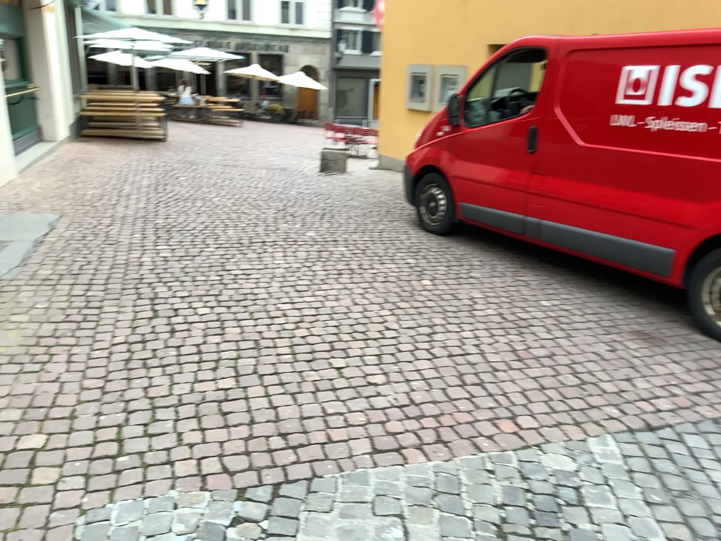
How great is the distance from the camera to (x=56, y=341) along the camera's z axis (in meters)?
3.37

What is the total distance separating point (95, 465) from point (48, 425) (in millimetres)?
373

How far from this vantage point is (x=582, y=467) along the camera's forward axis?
248cm

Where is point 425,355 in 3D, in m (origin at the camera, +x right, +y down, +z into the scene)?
(0.41, 0.48, 3.44)

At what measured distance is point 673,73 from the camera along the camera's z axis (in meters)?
3.78

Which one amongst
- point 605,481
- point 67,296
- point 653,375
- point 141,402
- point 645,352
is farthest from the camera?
point 67,296

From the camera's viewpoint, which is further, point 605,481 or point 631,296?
point 631,296

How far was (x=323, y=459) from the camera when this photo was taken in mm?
2447

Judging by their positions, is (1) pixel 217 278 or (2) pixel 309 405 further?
(1) pixel 217 278

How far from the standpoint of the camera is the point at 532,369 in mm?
3330

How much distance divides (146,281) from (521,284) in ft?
9.40

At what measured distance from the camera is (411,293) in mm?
4414

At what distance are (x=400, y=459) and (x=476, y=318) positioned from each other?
68.2 inches

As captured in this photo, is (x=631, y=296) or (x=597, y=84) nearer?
(x=597, y=84)

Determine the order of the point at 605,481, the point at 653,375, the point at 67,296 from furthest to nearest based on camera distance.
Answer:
the point at 67,296, the point at 653,375, the point at 605,481

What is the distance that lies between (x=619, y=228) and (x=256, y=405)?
2824 mm

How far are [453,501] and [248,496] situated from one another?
0.76m

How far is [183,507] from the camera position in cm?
213

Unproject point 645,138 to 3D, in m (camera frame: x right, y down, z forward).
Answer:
(1.92, -0.88, 3.95)

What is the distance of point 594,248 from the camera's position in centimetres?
440

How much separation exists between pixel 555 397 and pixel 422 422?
30.0 inches

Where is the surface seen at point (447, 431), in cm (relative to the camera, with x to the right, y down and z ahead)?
(42, 72, 269)

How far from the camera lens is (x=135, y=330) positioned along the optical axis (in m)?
3.62
